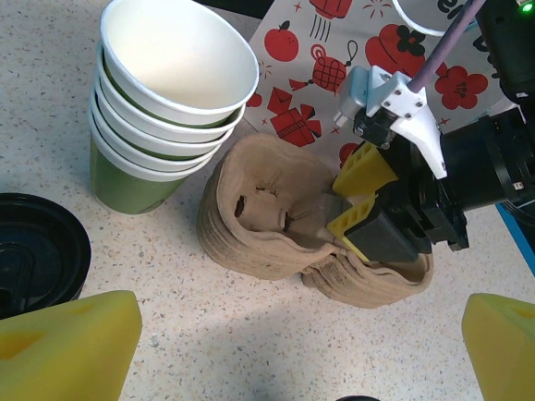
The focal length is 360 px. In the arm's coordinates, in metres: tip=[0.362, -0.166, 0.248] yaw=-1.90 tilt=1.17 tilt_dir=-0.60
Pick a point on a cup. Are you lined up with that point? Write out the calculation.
Cup: at (177, 61)
Where the gripper would land if lowered vertically: (125, 386)
Offset right in the image ≈ -0.043 m (measured in the arm's xy plane; from this camera angle, the point appears right of the landing spot)
Offset up in the image ≈ 0.171 m
Image right, in the arm's axes = (cos(yaw), sin(yaw)) = (cos(-1.90), sin(-1.90)) = (-0.323, -0.946)
Image up, in the arm's axes = (-sin(yaw), cos(yaw)) = (0.946, -0.323)
Move = offset right * image right + offset up * image up = -0.043 * (-0.323, -0.946) + 0.171 * (0.946, -0.323) = (0.176, -0.015) m
New position = tip + move = (0.362, -0.166) + (0.176, -0.015) = (0.538, -0.181) m
Length of the move = sqrt(0.176^2 + (-0.015)^2) = 0.177 m
Lined up (within 0.02 m)? 0.177 >= 0.02, so no
